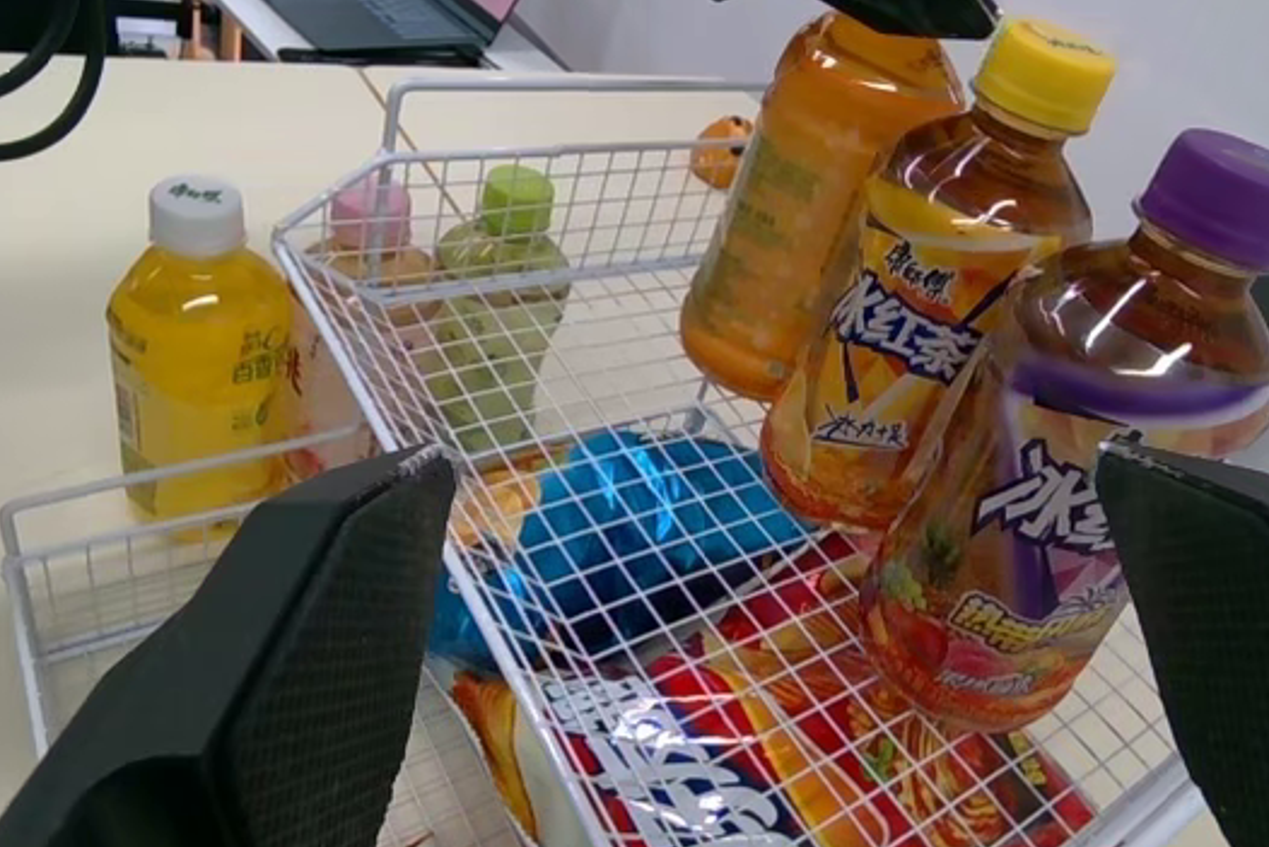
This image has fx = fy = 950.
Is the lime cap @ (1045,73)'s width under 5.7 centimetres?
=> yep
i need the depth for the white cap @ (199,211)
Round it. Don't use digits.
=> thirty-one centimetres
